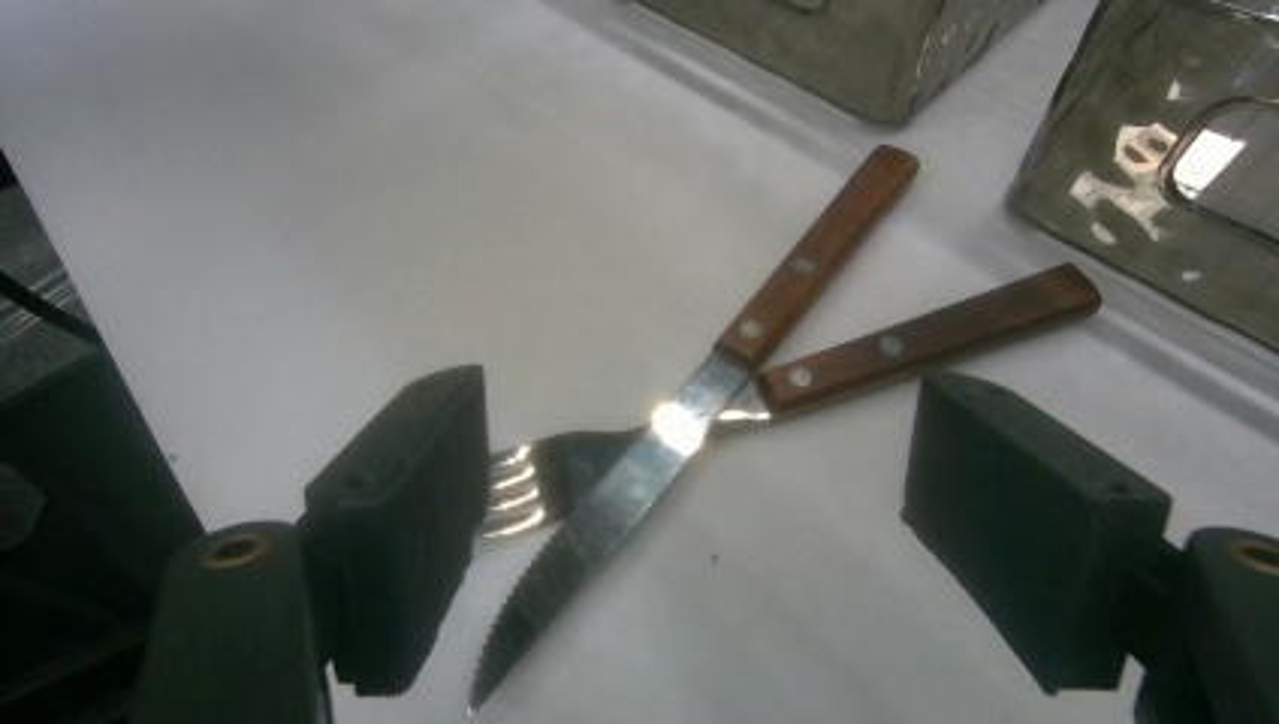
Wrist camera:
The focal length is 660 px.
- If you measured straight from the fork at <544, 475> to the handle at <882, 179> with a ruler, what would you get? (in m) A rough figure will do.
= 0.14
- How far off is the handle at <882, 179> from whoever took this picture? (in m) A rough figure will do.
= 0.21
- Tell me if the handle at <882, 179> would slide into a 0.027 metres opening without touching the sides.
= Yep
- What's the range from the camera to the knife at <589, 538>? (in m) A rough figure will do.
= 0.17
